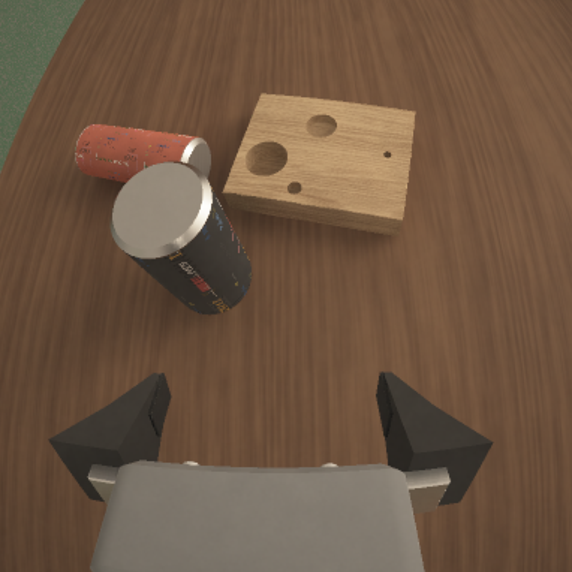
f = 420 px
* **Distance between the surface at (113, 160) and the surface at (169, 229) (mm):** 177
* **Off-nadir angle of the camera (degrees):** 21
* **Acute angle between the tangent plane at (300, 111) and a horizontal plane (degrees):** 0
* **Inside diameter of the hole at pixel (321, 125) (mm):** 28
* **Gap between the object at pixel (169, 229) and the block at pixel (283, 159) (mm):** 33
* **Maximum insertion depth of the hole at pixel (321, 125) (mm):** 10
